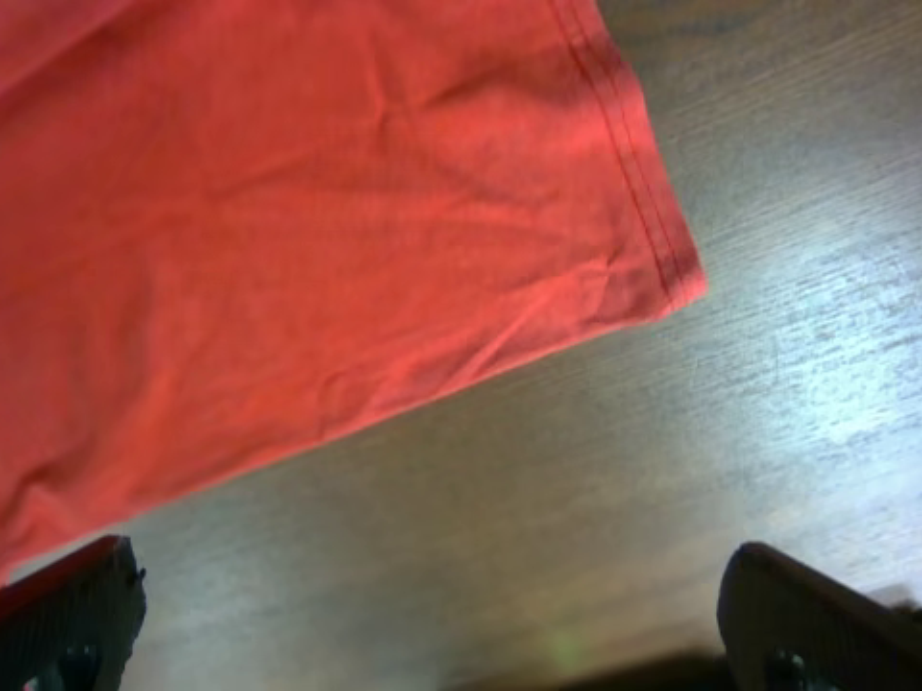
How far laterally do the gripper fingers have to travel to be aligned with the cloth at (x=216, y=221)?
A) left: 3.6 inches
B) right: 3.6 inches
A

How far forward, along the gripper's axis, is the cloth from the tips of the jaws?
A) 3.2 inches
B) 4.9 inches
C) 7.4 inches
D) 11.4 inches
C

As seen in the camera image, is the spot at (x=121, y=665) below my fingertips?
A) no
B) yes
B

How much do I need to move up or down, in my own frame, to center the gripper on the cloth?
Up: 0.3 inches

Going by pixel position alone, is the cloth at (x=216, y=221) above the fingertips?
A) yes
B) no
A

